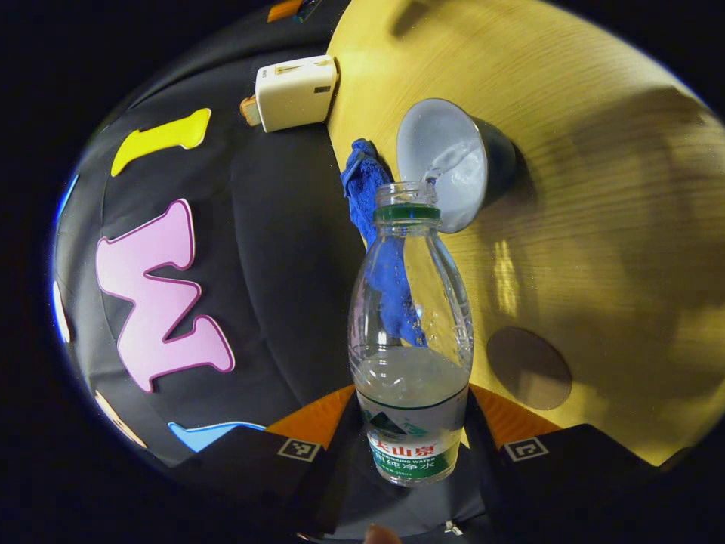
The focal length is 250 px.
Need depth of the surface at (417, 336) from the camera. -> 83 millimetres
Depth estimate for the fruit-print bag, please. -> fruit-print bag not found
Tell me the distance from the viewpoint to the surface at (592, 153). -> 61 millimetres
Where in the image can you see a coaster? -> (529, 368)
